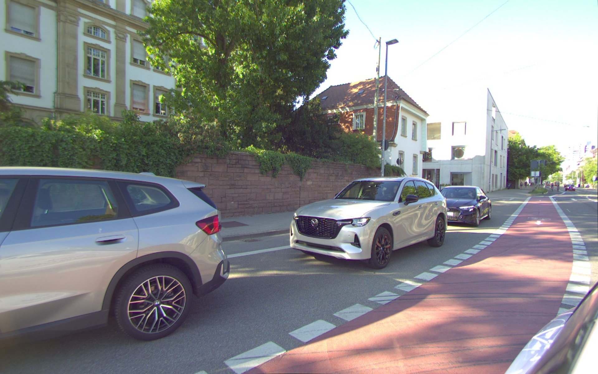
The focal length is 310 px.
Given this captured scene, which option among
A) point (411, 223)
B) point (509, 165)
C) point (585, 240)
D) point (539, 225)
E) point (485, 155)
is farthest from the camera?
point (509, 165)

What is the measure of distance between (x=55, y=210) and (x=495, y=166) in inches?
2166

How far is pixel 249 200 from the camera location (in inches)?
482

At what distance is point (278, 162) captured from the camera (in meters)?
13.1

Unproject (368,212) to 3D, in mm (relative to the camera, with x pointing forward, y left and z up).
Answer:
(5382, -1284, -488)

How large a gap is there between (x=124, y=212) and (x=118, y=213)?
47 mm

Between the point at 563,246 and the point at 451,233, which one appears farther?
the point at 451,233

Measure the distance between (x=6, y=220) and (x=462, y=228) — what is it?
11083 mm

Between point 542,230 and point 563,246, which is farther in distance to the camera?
point 542,230

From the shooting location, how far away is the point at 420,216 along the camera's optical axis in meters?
6.71

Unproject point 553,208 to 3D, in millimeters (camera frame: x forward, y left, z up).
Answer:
(17327, -14492, -1377)

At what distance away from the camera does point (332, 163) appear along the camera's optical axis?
54.5 ft

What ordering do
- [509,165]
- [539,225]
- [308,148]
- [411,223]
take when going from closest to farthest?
[411,223] < [539,225] < [308,148] < [509,165]

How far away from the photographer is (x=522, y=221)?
1184cm

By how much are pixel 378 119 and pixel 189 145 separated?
56.0 ft

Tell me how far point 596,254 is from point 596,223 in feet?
21.0

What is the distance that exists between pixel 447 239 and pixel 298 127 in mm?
11004

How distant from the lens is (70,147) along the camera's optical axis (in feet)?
27.1

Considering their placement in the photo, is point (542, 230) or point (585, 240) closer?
point (585, 240)

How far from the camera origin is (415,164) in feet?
101

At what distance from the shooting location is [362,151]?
19612 millimetres

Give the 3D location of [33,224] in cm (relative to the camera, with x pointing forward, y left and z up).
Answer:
(254, 215, -32)

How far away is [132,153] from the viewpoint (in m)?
9.04
